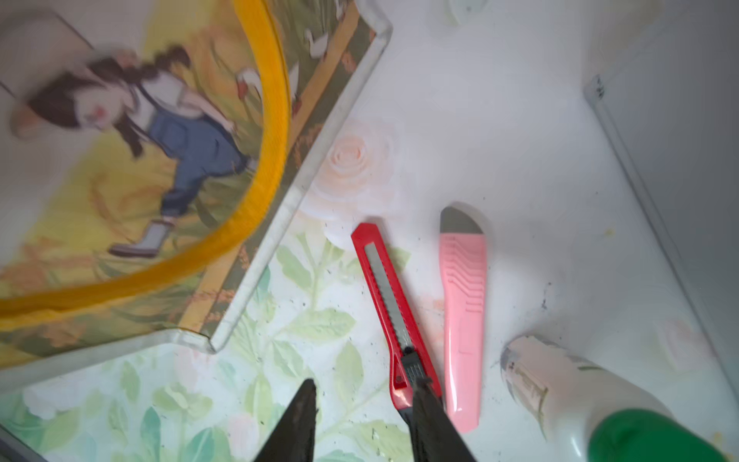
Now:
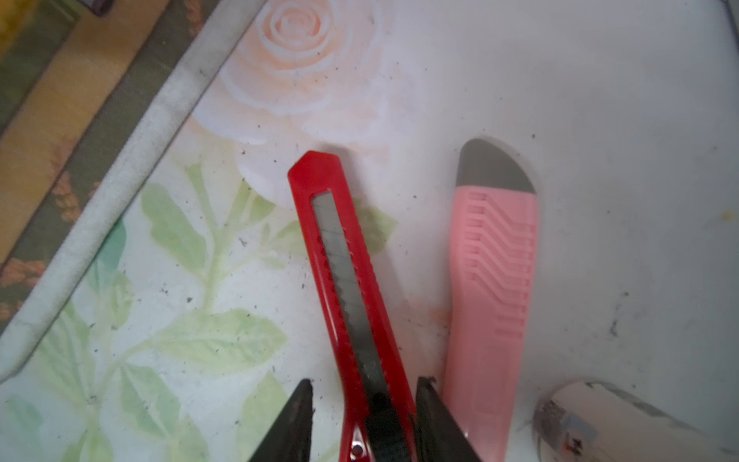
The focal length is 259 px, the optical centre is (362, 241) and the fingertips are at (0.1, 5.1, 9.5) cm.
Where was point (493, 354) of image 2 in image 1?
[466, 320]
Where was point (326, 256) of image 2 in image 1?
[374, 276]
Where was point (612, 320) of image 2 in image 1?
[542, 299]
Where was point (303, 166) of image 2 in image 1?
[358, 231]
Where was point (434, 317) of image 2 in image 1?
[436, 304]
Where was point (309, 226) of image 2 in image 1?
[364, 261]
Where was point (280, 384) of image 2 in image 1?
[354, 346]
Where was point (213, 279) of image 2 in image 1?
[315, 292]
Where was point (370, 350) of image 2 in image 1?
[401, 325]
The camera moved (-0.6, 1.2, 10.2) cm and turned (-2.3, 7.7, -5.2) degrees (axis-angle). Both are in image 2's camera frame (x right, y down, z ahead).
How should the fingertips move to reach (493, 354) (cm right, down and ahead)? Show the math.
Same point in image 1: (466, 320)
Lens distortion: small
Without the rotation = (466, 320) rotated by (2.3, -7.7, 5.2) degrees = (420, 313)
Parallax in x = 420 − 493 = -73 px
Pixels from centre = 420 − 362 = 58 px
Depth = (focal length × move right − pixels from centre × move ahead) / parallax = (259 × (-0.6) − 58 × 10.2) / (-73) = (-155.4 − 591.6) / (-73) = -747 / (-73) = 10.2 cm
Right of the camera ≈ 5.2 cm
Down from the camera ≈ 4.2 cm
From the fingertips = (right, down, depth) − fingertips = (5.2, 4.2, 10.2) − (0.1, 5.1, 9.5) = (5.1, -0.9, 0.7) cm
Is that point where the fingertips would close? no
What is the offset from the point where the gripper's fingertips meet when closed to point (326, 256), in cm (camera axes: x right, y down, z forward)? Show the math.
Same point in image 1: (374, 276)
Lens distortion: small
Without the rotation = (374, 276) rotated by (2.3, -7.7, 5.2) degrees = (336, 265)
Parallax in x = 336 − 326 = 10 px
Pixels from centre = 336 − 362 = -26 px
Depth = (focal length × move right − pixels from centre × move ahead) / parallax = (259 × (-0.6) − (-26) × 10.2) / 10 = (-155.4 − (-265.2)) / 10 = 109.8 / 10 = 11.0 cm
Right of the camera = (x − centre x) × depth / focal length = (326 − 362) × 11.0 / 259 = -1.5 cm
Down from the camera = (y − centre y) × depth / focal length = (256 − 241) × 11.0 / 259 = 0.6 cm
From the fingertips = (right, down, depth) − fingertips = (-1.5, 0.6, 11.0) − (0.1, 5.1, 9.5) = (-1.6, -4.5, 1.5) cm
Is that point where the fingertips would close? no
